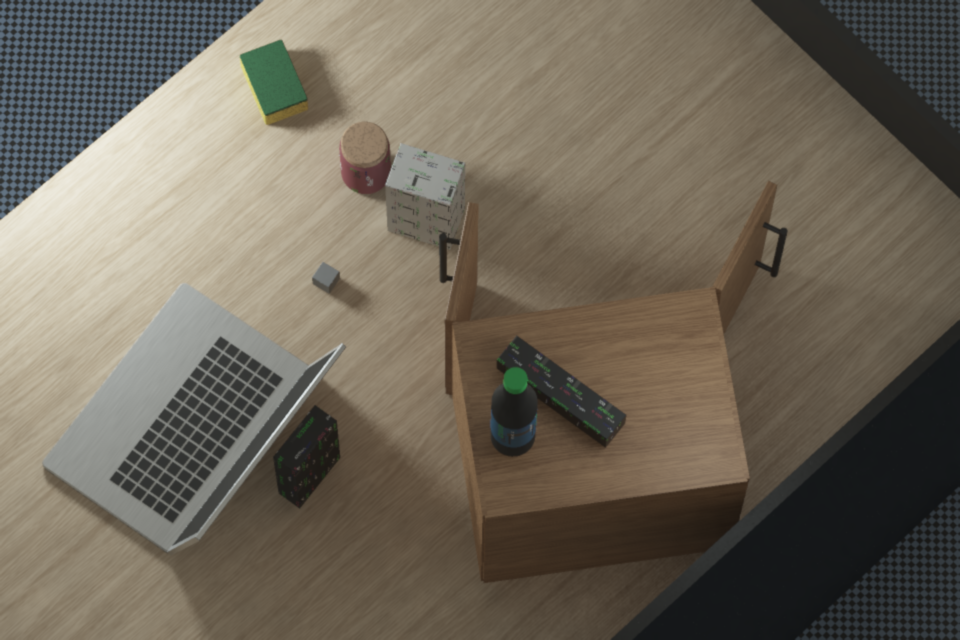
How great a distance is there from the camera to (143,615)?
5158 mm

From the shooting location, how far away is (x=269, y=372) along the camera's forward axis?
17.285 feet

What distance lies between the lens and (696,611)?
5093mm

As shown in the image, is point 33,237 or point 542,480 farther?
point 33,237

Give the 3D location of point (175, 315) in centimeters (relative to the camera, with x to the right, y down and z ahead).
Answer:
(-43.6, -0.6, 529.8)

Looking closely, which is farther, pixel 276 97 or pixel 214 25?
pixel 214 25

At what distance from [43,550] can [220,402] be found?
12.82 inches

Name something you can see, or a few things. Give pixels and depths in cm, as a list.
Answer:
- laptop (183,420): 524.4 cm
- box (307,456): 506.2 cm

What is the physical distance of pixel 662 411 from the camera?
16.193 ft

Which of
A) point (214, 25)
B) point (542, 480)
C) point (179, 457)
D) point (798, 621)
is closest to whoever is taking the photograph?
point (542, 480)

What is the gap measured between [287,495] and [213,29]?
1423 millimetres

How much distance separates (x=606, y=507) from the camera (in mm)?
4920

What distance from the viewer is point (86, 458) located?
17.139ft

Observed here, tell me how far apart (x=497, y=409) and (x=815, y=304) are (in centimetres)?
72.6

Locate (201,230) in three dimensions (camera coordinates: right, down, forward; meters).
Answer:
(-0.403, -0.130, 5.356)

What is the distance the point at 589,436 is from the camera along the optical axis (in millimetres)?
4923

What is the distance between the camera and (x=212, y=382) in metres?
5.263

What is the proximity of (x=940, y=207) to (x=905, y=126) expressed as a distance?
0.130m
